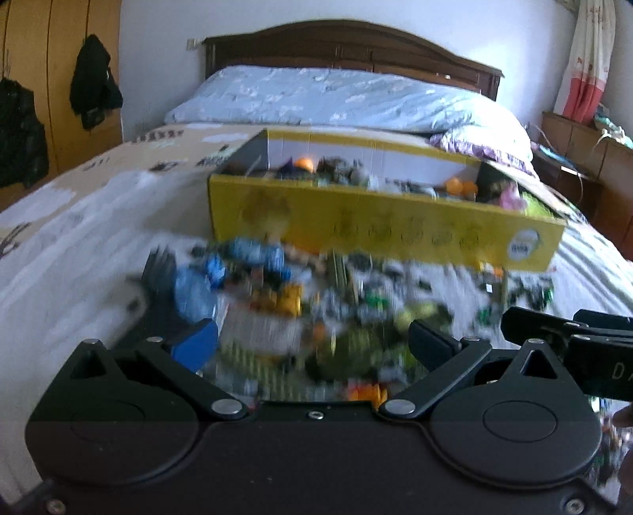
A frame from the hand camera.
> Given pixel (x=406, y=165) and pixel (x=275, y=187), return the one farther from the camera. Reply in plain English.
Pixel (x=406, y=165) is the more distant one.
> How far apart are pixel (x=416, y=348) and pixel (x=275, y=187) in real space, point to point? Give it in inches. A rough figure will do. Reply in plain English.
The distance is about 10 inches.
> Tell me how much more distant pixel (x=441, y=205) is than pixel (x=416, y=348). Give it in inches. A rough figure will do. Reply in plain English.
8 inches farther.
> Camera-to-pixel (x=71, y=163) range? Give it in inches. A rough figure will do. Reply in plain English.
About 62 inches from the camera.
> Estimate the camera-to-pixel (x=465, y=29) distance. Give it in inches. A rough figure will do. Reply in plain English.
About 57 inches.
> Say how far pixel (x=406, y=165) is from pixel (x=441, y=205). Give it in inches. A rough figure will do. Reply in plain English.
That's roughly 13 inches.
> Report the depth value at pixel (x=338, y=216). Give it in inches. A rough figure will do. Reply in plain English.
Roughly 13 inches.
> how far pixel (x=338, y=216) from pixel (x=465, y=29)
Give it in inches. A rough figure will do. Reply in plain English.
The distance is about 84 inches.
